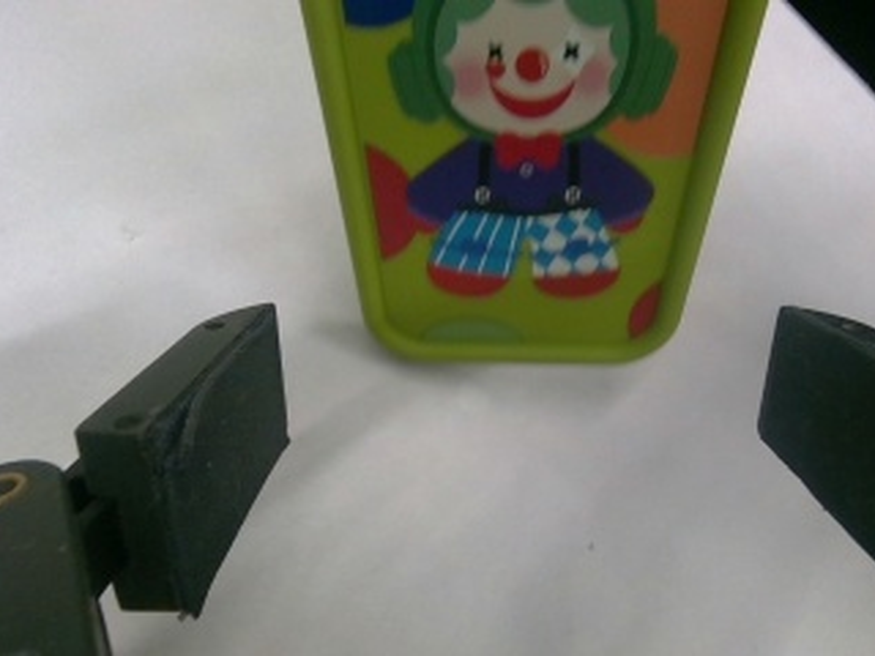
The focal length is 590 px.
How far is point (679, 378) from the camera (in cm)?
19.9
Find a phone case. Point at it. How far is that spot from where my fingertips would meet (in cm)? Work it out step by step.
Where the fingertips would meet: pixel (516, 362), depth ≈ 11.2 cm
Phone case: pixel (531, 116), depth ≈ 10.6 cm
Forward = object depth - fingertip depth = 10.6 - 11.2 = -0.6 cm
Right of the fingertips ≈ 0.2 cm
Down from the fingertips ≈ -4.5 cm
Straight-line distance = √(forward² + right² + down²) = √((-0.6)² + 0.2² + (-4.5)²) = 4.5 cm
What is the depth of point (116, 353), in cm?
13.2
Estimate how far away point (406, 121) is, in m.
0.108
